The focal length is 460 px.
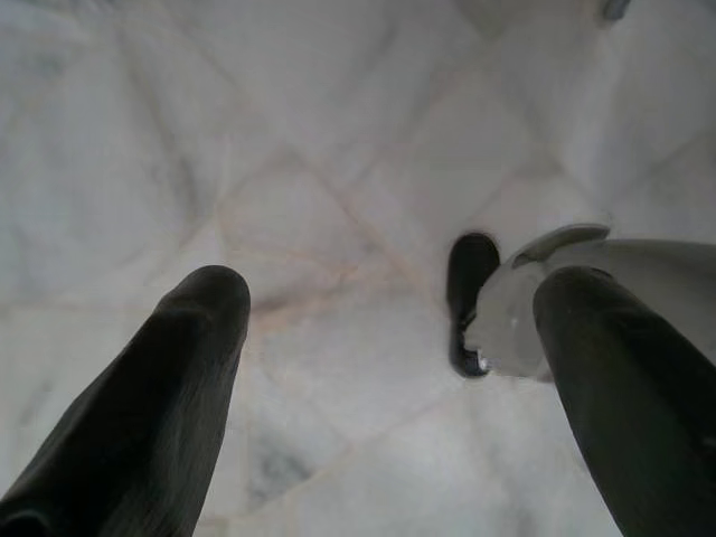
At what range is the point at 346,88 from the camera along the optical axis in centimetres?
58.4

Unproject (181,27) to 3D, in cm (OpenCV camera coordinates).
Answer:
(-23.7, -31.5, 59.8)

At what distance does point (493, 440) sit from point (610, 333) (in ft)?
1.912

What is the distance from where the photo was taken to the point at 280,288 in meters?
0.608

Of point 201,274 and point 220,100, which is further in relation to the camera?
point 220,100

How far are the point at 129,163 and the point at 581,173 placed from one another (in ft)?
1.948

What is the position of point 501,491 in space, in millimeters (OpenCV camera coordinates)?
(185, 299, 604)

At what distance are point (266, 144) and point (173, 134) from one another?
12.8 cm

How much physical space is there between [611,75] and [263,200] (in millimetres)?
465

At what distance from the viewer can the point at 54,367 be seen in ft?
2.128

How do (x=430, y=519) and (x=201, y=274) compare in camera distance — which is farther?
(x=430, y=519)

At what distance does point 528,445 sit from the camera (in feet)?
1.958

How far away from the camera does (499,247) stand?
582 mm

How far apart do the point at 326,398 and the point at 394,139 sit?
1.156 ft

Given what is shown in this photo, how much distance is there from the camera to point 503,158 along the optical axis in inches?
22.64

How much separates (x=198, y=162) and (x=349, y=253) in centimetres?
23.6

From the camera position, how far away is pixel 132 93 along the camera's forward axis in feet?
2.001

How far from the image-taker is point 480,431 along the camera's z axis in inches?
23.62

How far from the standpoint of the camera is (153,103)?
1.996 feet

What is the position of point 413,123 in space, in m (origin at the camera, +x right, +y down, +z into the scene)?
(0.065, -0.182, 0.580)

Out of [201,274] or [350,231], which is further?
[350,231]
